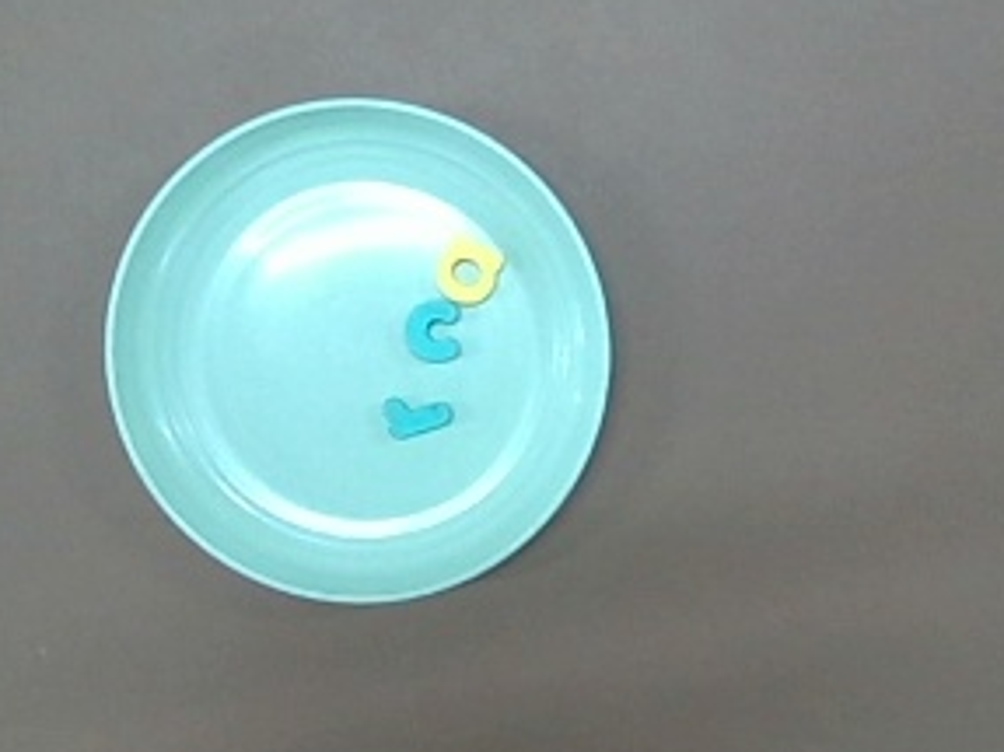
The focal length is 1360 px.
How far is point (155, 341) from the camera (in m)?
0.540
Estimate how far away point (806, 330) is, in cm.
55.7
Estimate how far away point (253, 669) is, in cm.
57.0
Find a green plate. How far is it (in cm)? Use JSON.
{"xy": [285, 379], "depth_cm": 55.1}
